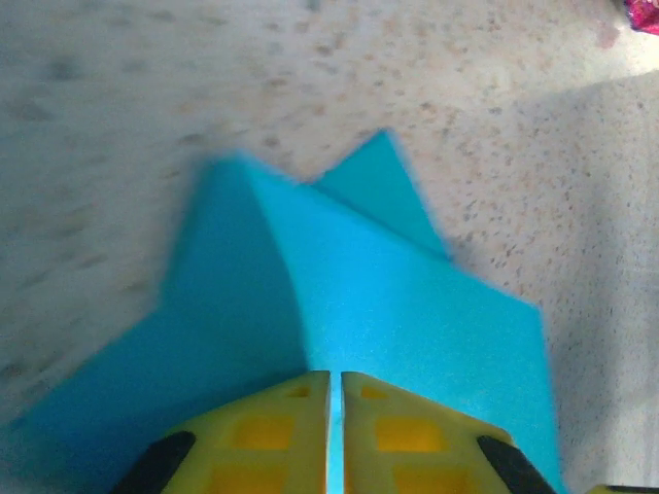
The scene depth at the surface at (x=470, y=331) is 13.1 cm.
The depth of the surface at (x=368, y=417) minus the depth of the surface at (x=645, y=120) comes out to -18.7 cm.
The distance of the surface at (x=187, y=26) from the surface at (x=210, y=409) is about 7.0 cm.
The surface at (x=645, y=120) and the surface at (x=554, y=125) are 14.2 cm apart.
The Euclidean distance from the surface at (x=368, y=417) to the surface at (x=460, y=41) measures 11.0 cm.
